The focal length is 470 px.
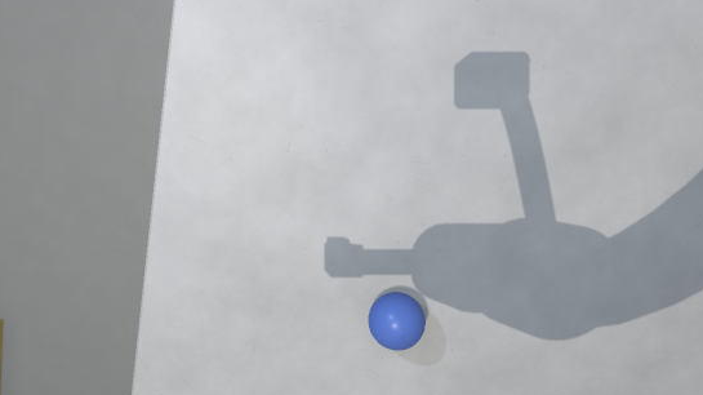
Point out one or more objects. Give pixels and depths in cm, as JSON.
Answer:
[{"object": "ball", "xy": [396, 320], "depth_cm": 33.4}]

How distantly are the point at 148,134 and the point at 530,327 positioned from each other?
1.11 meters

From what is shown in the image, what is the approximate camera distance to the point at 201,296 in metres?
0.36

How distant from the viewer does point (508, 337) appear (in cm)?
39.0

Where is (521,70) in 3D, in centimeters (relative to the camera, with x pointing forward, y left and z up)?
(34.2, -12.1, 9.1)

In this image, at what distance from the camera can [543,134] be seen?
0.35 meters

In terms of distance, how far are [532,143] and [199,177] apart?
0.25 m

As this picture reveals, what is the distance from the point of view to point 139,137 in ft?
4.00

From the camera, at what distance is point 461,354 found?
39.0cm

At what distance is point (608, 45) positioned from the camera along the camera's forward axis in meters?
0.34

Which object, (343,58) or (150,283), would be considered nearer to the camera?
(343,58)

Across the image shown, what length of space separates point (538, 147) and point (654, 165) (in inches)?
3.62

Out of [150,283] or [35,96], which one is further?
[35,96]

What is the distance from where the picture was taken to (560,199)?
366mm

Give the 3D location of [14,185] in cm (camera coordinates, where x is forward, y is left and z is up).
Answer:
(121.8, 91.1, 3.3)

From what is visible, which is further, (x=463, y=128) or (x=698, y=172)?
(x=698, y=172)

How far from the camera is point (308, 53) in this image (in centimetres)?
32.6

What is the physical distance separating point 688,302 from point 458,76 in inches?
10.56
